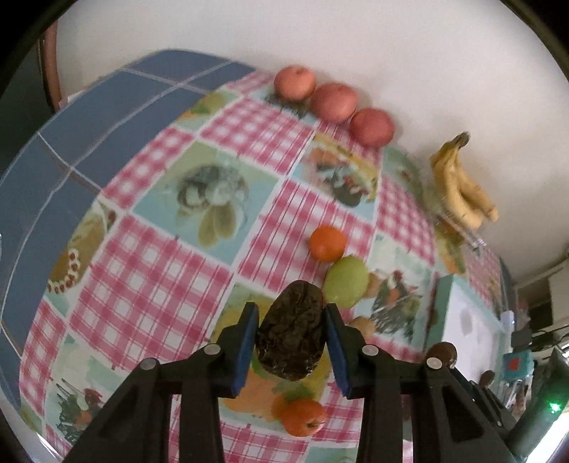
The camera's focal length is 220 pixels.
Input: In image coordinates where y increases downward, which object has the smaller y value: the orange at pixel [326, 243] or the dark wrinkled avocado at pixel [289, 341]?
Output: The orange
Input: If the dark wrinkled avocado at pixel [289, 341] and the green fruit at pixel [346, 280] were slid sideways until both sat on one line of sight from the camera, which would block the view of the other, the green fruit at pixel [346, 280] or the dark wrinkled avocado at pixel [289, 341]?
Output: The dark wrinkled avocado
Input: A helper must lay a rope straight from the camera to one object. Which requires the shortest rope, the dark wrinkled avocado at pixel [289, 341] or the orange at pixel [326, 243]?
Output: The dark wrinkled avocado
